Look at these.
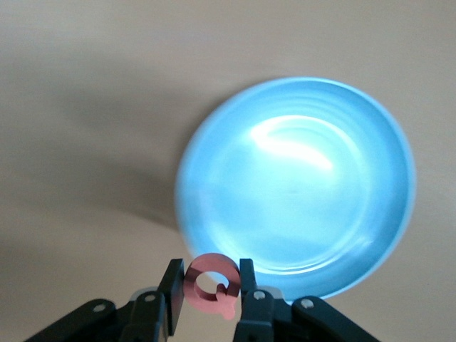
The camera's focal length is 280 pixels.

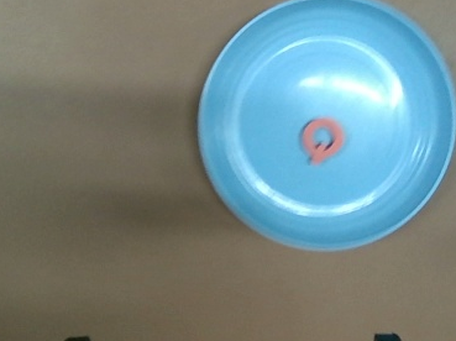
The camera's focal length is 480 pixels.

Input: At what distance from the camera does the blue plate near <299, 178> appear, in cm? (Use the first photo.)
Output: Looking through the camera, the blue plate near <299, 178> is about 24.5 cm away.
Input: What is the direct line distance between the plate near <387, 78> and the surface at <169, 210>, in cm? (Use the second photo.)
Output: The plate near <387, 78> and the surface at <169, 210> are 21.0 cm apart.
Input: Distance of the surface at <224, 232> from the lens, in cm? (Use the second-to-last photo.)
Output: The range from the camera to the surface at <224, 232> is 24.7 cm.
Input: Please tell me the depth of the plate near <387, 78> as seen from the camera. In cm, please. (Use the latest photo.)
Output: The camera depth at the plate near <387, 78> is 36.8 cm.
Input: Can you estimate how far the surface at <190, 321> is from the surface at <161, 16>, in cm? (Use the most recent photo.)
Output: The distance from the surface at <161, 16> to the surface at <190, 321> is 26.3 cm.
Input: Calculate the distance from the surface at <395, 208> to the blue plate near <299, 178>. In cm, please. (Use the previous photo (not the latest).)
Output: A straight line from the surface at <395, 208> to the blue plate near <299, 178> would be 8.9 cm long.
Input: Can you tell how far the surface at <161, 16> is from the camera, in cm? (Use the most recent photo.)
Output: In camera coordinates, the surface at <161, 16> has a depth of 38.7 cm.
